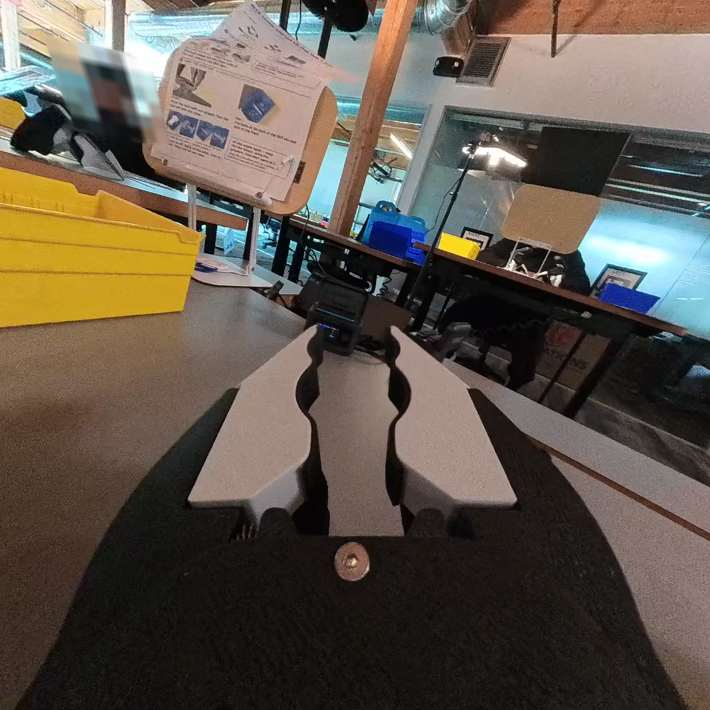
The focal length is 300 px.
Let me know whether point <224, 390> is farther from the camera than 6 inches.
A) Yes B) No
A) Yes
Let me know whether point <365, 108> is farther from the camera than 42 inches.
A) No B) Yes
B) Yes
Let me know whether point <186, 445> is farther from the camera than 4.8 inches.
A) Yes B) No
B) No
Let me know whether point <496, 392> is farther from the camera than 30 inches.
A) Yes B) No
B) No
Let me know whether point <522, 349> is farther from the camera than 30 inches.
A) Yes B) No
A) Yes
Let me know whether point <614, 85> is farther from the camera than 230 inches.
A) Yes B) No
B) No
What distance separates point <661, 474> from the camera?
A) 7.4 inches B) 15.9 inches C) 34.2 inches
B) 15.9 inches
